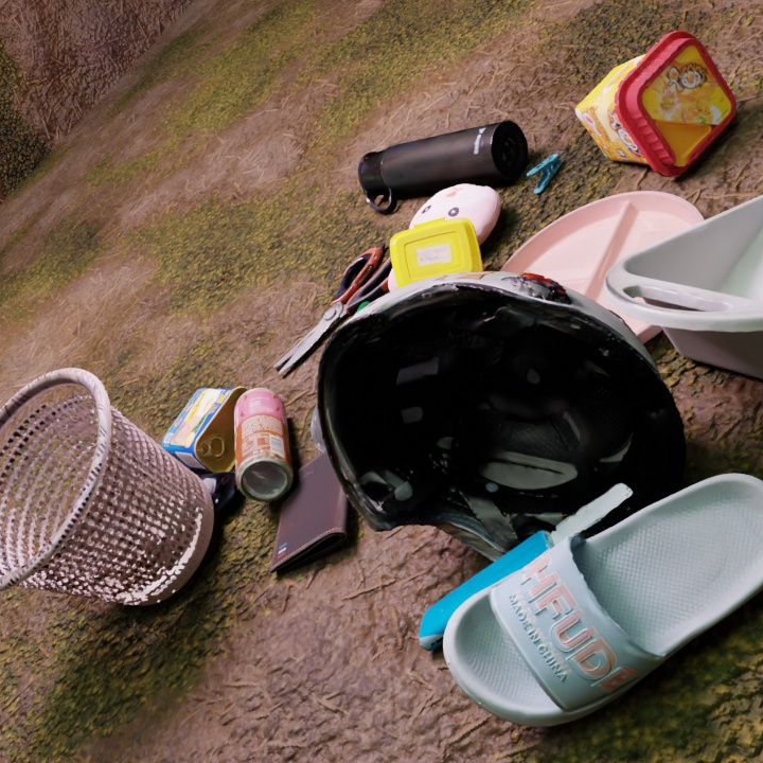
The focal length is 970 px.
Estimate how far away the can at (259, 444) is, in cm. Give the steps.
Edge pixels: (262, 387), (264, 501)
True span across the line of sight ≈ 12.1 cm
Span in pixels = √((264 − 262)² + (501 − 387)²) = 114 px
Depth = focal length × true span ÷ span in pixels = 970 × 12.1 ÷ 114 = 103.0 cm
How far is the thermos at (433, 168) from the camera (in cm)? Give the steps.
Edge pixels: (361, 187), (527, 146)
True span across the line of sight ≈ 21.7 cm
Span in pixels = √((527 − 361)² + (187 − 146)²) = 171 px
Depth = focal length × true span ÷ span in pixels = 970 × 21.7 ÷ 171 = 123.1 cm
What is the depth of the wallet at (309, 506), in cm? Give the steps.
Edge pixels: (321, 454), (302, 564)
True span across the line of sight ≈ 10.9 cm
Span in pixels = √((321 − 302)² + (564 − 454)²) = 112 px
Depth = focal length × true span ÷ span in pixels = 970 × 10.9 ÷ 112 = 94.4 cm
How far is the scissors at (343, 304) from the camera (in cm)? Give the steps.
Edge pixels: (383, 247), (284, 377)
True span across the line of sight ≈ 20.0 cm
Span in pixels = √((383 − 284)² + (377 − 247)²) = 163 px
Depth = focal length × true span ÷ span in pixels = 970 × 20.0 ÷ 163 = 119.0 cm
